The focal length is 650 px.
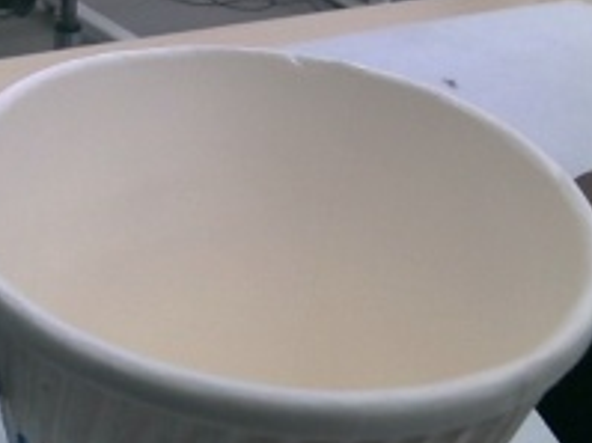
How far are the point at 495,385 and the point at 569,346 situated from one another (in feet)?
0.034

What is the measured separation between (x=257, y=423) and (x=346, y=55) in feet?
1.178

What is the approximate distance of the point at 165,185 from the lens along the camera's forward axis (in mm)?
95

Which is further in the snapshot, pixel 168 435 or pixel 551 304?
pixel 551 304

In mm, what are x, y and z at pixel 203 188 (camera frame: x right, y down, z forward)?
(-14, -5, 96)

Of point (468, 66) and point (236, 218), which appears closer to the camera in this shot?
point (236, 218)

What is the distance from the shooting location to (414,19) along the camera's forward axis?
20.51 inches

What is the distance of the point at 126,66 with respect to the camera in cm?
8.7

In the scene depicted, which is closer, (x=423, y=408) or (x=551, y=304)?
(x=423, y=408)

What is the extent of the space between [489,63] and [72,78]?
37.7cm

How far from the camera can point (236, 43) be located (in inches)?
16.37

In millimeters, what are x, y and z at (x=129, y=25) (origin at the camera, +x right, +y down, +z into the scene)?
(-511, -605, 1909)

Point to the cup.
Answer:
(269, 304)

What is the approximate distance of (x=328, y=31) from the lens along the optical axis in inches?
18.24

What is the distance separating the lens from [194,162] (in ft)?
0.311

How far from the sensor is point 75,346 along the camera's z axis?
0.055 meters

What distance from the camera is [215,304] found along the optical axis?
4.14 inches

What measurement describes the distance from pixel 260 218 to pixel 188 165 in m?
0.013
